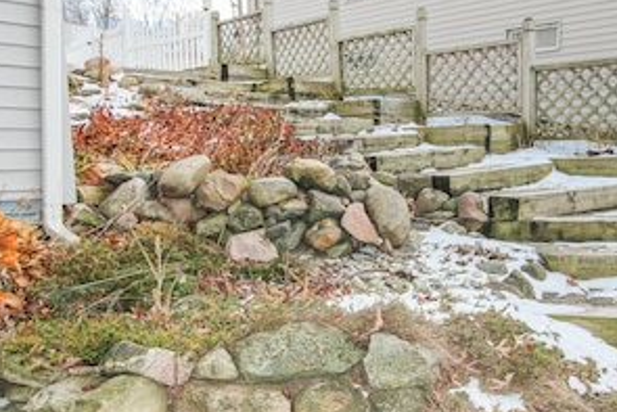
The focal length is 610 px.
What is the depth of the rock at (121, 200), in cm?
346.7
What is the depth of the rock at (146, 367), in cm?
226.4
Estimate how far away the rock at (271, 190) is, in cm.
341.2
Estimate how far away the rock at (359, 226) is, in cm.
354.3
